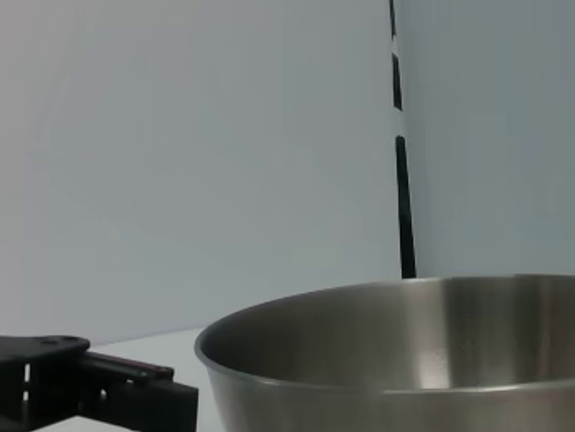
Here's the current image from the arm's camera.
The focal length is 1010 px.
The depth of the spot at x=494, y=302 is 53.6 cm.
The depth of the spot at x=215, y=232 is 87.7 cm.
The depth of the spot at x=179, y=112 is 85.1 cm.
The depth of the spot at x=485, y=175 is 89.1 cm.
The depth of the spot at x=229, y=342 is 47.8 cm.
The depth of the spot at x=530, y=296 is 52.6 cm.
